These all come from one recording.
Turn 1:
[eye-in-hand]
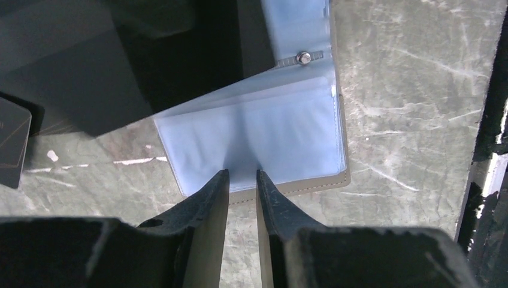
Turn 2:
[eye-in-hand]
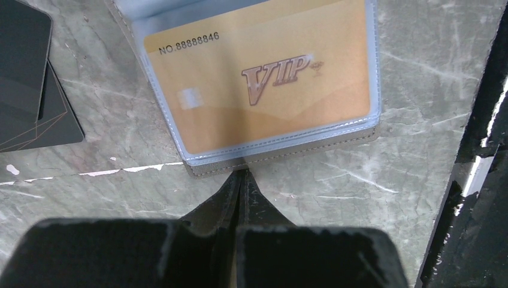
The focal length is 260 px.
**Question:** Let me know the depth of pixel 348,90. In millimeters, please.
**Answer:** ~108 mm

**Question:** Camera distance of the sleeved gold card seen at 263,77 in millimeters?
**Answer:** ~105 mm

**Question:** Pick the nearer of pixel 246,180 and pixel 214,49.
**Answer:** pixel 214,49

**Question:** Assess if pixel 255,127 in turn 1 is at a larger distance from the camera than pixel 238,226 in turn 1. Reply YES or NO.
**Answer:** NO

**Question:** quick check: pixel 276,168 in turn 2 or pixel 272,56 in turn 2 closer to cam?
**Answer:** pixel 272,56 in turn 2

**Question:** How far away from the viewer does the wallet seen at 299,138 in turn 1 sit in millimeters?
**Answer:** ~142 mm

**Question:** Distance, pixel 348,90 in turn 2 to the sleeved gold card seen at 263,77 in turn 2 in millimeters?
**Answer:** ~36 mm

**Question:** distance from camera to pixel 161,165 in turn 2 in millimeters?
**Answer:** ~148 mm

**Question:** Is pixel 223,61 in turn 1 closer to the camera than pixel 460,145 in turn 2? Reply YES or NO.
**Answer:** YES

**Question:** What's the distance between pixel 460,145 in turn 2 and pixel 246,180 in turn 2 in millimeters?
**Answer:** ~122 mm

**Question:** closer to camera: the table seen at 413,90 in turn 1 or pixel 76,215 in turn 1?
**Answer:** the table seen at 413,90 in turn 1

